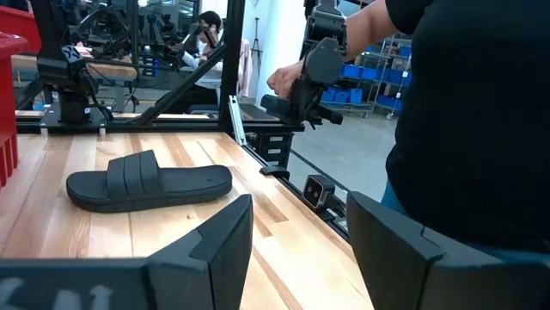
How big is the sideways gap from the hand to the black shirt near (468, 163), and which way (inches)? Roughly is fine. 11 in to the right.
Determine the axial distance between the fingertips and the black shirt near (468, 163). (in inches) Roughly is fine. 11 in.
